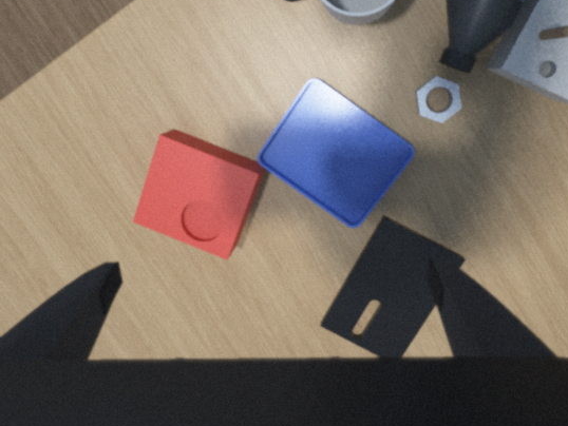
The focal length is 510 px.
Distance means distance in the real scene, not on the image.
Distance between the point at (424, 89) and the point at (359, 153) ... 9 centimetres
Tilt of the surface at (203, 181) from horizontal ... 0 degrees
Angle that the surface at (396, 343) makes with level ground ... 0 degrees
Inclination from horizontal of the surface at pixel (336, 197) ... 0 degrees
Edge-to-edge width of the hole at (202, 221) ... 4 centimetres
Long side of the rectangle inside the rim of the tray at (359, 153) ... 12 centimetres
